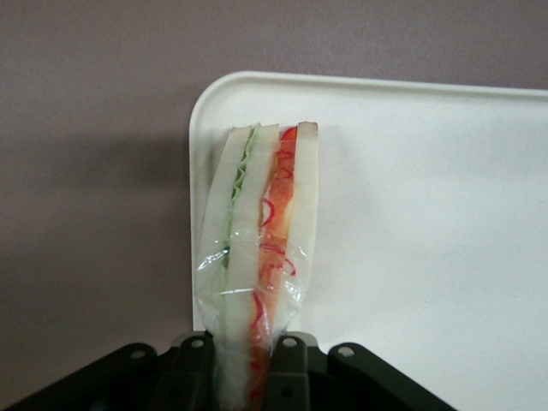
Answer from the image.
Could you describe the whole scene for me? A black gripper at the bottom of the picture is at one end of a sandwich wrapped in clear plastic, which has white bread with green and red-orange fillings. The sandwich is over the left part of a white tray with rounded corners. The tray rests on a plain brownish-grey surface, with a darker shadow to the left.
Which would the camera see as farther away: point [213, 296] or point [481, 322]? point [481, 322]
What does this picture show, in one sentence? It shows a plastic-wrapped sandwich between the black fingers of a gripper, over a white tray on a brownish-grey surface.
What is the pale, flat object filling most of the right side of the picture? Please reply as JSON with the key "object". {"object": "white tray"}
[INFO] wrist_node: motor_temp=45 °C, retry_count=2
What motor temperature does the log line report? 45 °C
